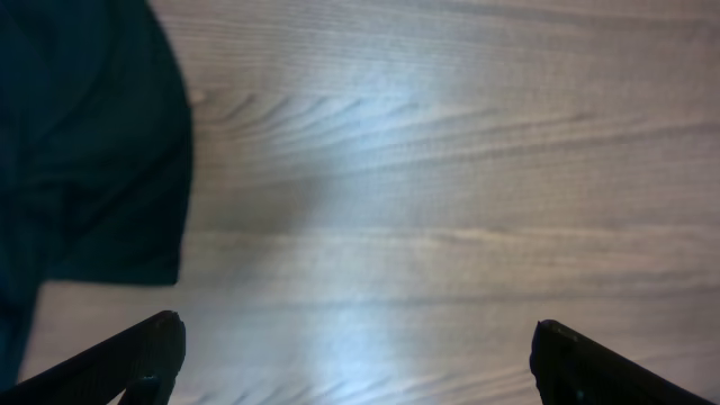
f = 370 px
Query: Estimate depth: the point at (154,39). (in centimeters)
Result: 28.4
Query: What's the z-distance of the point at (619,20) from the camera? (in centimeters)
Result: 35.9
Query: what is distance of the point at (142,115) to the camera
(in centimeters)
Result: 29.0
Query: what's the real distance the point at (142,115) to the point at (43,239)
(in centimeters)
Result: 12.3
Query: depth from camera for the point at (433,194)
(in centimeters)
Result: 35.7
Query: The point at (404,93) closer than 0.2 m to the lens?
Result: no
